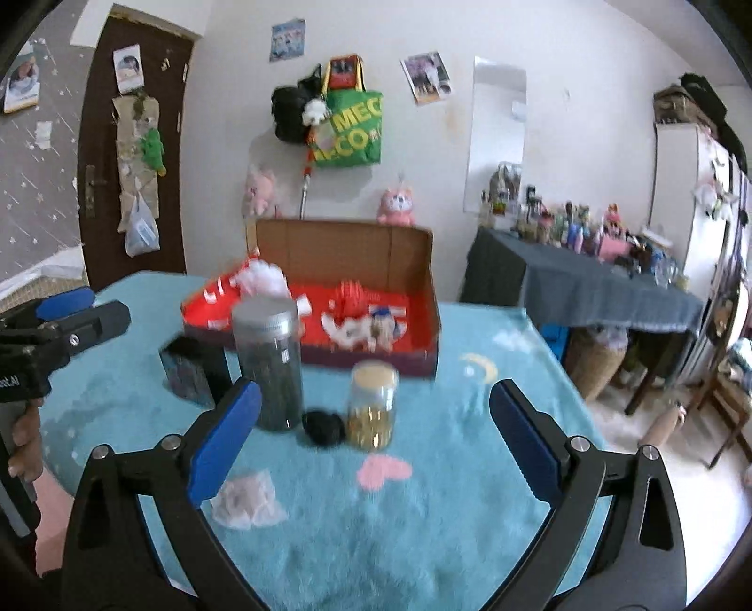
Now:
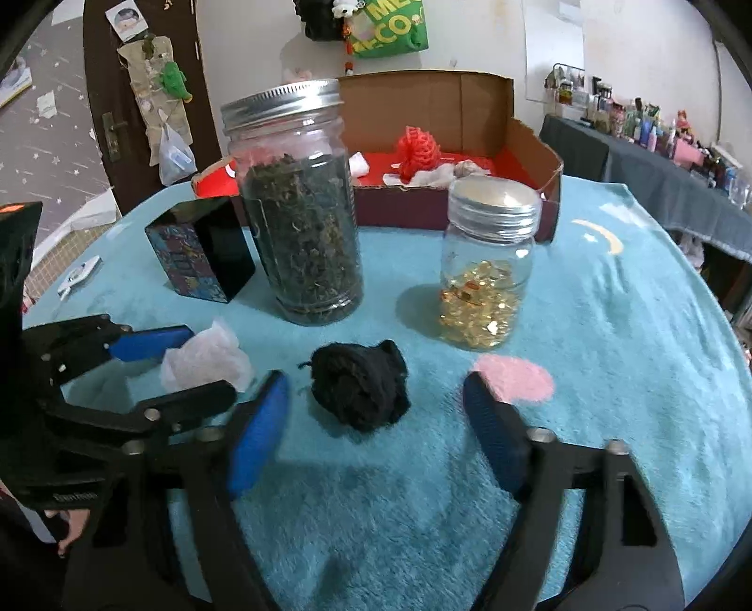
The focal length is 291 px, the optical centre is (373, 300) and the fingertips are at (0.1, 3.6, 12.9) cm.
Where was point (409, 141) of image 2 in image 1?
[343, 296]
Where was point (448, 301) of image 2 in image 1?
[350, 425]
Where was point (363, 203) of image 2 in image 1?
[306, 353]
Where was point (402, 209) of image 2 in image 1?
[331, 359]
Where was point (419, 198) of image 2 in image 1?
[341, 355]
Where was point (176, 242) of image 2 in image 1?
[185, 369]
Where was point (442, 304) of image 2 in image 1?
[347, 425]
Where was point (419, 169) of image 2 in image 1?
[348, 317]
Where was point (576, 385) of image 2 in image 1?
[427, 472]
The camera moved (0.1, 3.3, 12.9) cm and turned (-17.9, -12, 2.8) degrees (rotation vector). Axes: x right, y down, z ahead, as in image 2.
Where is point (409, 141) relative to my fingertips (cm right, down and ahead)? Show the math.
Match in image 1: (343, 296)
Lens distortion: too large to triangulate
Estimated depth ≈ 28.3 cm
Right of the camera ≈ 3.9 cm
Down from the camera ≈ -17.4 cm
From the fingertips = (right, down, depth) - fingertips = (3.9, -17.4, 28.3) - (0.1, 3.6, 12.9) = (3.8, -21.0, 15.4) cm
Is that point where the fingertips would close? no
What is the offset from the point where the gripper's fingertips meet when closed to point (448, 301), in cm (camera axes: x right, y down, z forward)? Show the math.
Match in image 1: (350, 425)
Lens distortion: too large to triangulate
Estimated depth ≈ 13.8 cm
Right of the camera = (x - centre x) · depth / focal length = (448 - 373) · 13.8 / 291 = 3.6 cm
Down from the camera = (y - centre y) · depth / focal length = (301 - 300) · 13.8 / 291 = 0.0 cm
From the fingertips = (right, down, depth) - fingertips = (3.6, 0.0, 13.8) - (0.1, 3.6, 12.9) = (3.5, -3.6, 0.9) cm
Is that point where the fingertips would close? no
